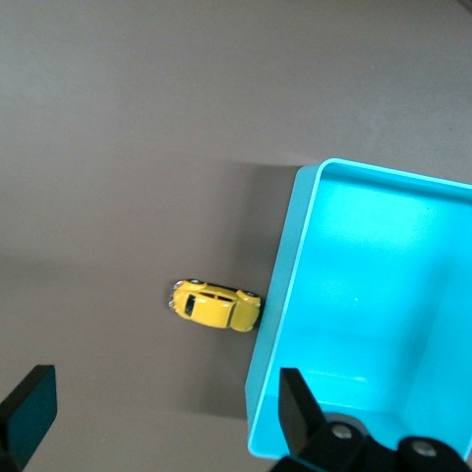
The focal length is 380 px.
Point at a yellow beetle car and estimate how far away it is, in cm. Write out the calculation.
Pixel: (211, 305)
Edge pixels: (172, 296), (258, 315)
Size in the image = √((258 - 172)² + (315 - 296)²) = 88 px
True size ≈ 10.7 cm
Depth = focal length × true size / size in the image = 380 × 10.7 / 88 = 46.2 cm
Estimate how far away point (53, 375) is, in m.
0.152
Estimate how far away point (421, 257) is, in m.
0.469
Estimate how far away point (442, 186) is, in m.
0.376
